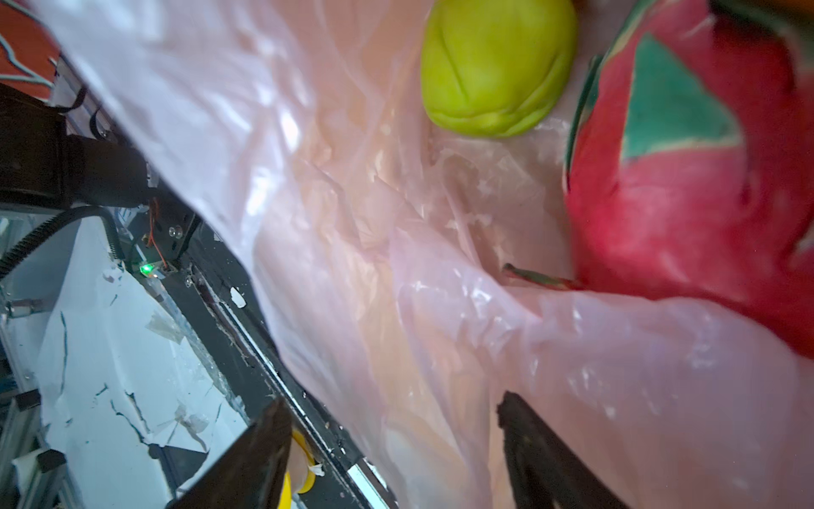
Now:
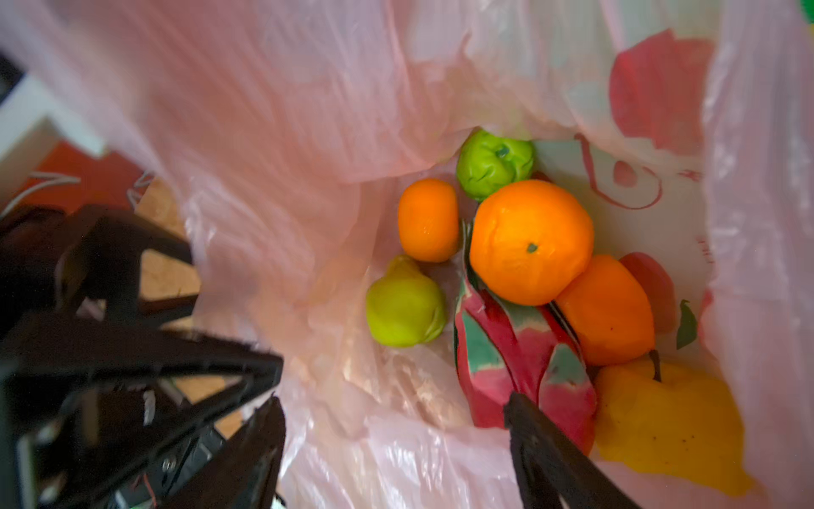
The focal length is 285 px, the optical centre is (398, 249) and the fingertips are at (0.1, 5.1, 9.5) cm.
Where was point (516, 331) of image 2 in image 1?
[799, 68]
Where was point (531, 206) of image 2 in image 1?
out of view
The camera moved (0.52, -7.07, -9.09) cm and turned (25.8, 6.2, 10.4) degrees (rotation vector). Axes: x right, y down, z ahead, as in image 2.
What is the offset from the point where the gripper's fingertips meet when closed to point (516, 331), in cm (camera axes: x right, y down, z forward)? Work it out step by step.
In image 1: (799, 68)
Lens distortion: small
With the camera's turn undone = (799, 68) rotated by (-25.8, -6.2, -10.4) degrees = (646, 180)
Parallax in y = 180 - 331 = -151 px
Pixels from centre = 180 - 249 = -69 px
Depth = (focal length * move down - pixels from centre * move ahead) / parallax = (285 * (-7.07) - (-69) * (-9.09)) / (-151) = (-2014.95 - 627.21) / (-151) = -2642.16 / (-151) = 17.5 cm
Right of the camera ~ 7.2 cm
Down from the camera ~ 4.7 cm
From the fingertips = (right, down, depth) - fingertips = (7.2, 4.7, 17.5) - (0.1, 5.1, 9.5) = (7.1, -0.4, 8.0) cm
If I closed now, would that point be between the fingertips? no
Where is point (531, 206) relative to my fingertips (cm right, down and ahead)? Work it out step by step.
In image 1: out of view, so can't triangulate
Depth by eye ~ 17.8 cm
Right of the camera ~ 8.3 cm
Down from the camera ~ -2.5 cm
From the fingertips = (right, down, depth) - fingertips = (8.3, -2.5, 17.8) - (0.1, 5.1, 9.5) = (8.2, -7.6, 8.3) cm
If I closed now, would that point be between the fingertips? no
